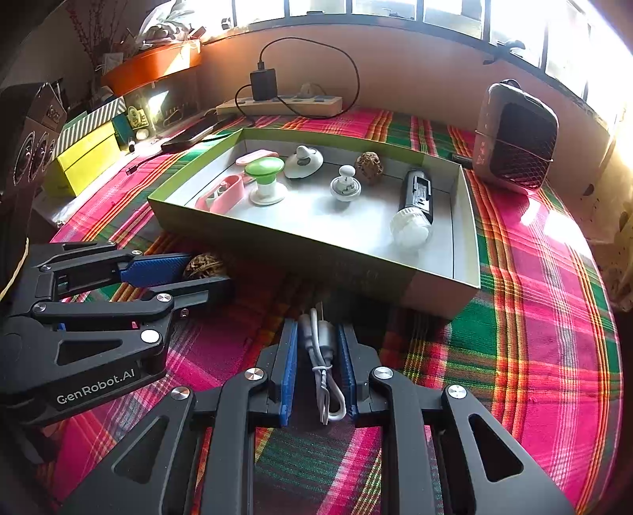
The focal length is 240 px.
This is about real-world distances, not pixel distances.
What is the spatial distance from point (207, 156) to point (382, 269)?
201mm

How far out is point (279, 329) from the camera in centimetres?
13.2

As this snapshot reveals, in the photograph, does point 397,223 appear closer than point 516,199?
Yes

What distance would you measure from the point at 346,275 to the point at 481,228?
0.483 feet

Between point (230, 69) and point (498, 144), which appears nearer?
point (498, 144)

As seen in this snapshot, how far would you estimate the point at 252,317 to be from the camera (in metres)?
0.136

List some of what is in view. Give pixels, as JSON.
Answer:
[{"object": "bundled white cable", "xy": [323, 357]}]

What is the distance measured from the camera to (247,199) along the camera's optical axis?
0.675 feet

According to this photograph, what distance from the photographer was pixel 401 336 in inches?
4.94

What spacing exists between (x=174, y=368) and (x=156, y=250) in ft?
0.346

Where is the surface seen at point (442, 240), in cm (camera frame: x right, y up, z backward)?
(9.8, 2.0, -17.0)

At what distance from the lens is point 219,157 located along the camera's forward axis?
0.226 meters

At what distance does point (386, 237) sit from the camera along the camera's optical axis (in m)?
0.172

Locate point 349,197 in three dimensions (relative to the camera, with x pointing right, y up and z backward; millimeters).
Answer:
(28, 55, -190)

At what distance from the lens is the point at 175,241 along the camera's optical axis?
178mm

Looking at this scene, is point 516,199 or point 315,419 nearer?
point 315,419

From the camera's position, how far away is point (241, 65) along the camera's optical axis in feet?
1.359

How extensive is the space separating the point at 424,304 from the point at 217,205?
0.546ft
